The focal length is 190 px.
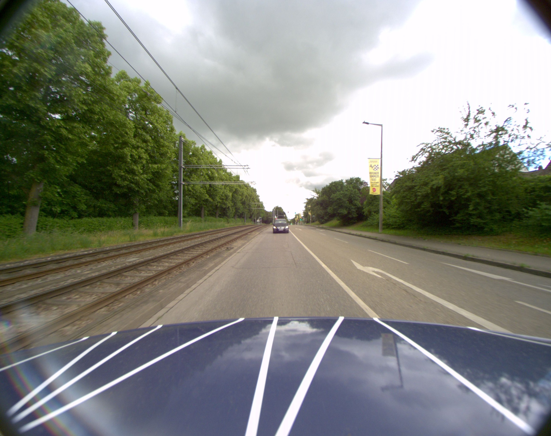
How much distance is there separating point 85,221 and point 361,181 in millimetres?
33630

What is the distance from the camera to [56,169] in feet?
34.4

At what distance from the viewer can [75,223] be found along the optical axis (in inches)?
528

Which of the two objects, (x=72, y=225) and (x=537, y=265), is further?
(x=72, y=225)

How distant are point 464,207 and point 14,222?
978 inches

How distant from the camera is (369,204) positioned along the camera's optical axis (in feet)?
81.1

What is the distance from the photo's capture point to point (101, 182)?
15597 mm

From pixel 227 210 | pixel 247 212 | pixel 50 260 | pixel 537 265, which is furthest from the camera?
pixel 247 212

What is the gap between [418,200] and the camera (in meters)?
11.9

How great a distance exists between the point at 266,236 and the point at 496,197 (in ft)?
51.0

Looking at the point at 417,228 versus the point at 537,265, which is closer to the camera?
the point at 537,265

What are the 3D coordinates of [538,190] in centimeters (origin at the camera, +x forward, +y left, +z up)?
(1036, -1402, 156)

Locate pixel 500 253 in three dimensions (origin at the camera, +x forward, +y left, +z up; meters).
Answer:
(8.63, -9.99, -1.47)

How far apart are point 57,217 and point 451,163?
83.2ft

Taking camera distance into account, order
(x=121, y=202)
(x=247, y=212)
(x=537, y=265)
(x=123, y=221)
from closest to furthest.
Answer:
(x=537, y=265) → (x=123, y=221) → (x=121, y=202) → (x=247, y=212)

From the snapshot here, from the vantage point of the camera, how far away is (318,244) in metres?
12.5

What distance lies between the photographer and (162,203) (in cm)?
2405

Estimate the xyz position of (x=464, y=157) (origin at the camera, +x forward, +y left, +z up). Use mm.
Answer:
(10738, -10414, 3493)

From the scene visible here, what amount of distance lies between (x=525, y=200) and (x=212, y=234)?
23184mm

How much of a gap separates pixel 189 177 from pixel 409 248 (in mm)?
26108

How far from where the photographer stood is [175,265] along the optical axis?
25.4ft

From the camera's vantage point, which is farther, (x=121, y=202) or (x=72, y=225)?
(x=121, y=202)

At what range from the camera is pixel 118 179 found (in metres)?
15.1
